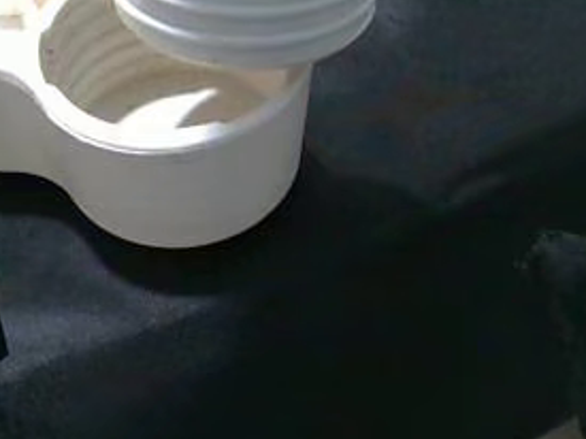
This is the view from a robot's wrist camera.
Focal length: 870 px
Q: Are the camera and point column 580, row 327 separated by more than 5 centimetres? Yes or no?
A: yes
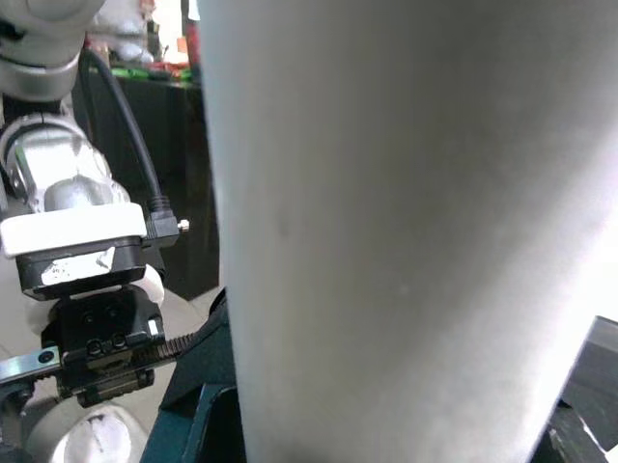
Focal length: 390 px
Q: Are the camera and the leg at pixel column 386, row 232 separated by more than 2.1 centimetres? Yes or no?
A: yes
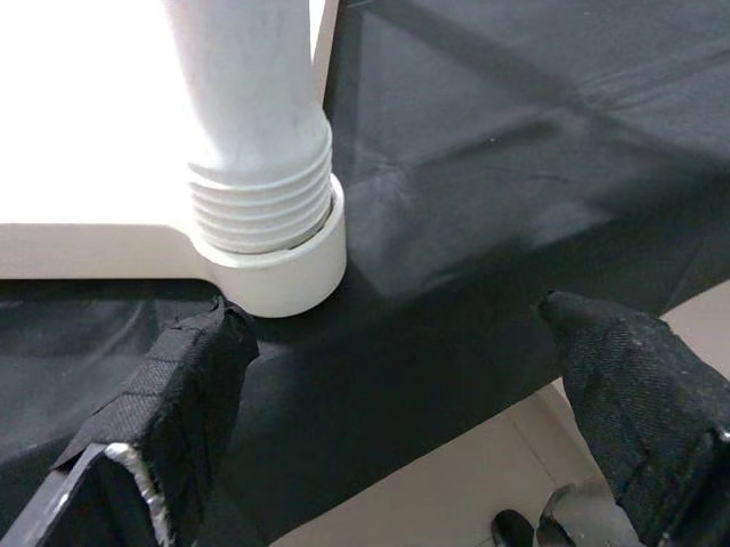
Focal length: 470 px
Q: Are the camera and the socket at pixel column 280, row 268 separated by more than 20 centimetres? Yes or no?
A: no
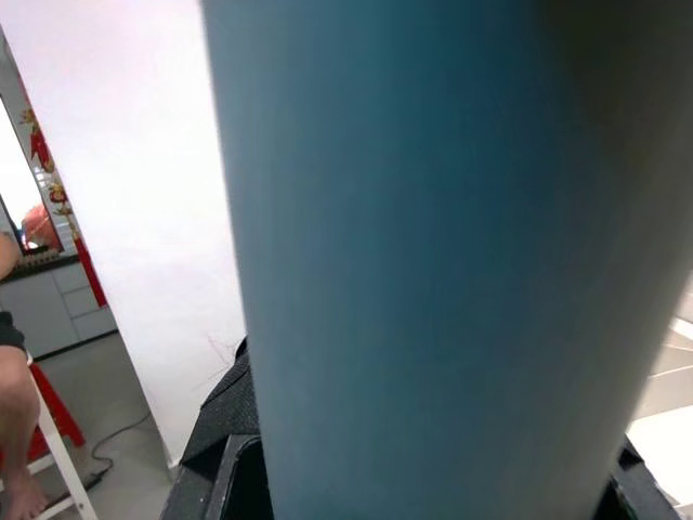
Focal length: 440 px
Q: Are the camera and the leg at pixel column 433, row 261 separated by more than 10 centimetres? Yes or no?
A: no
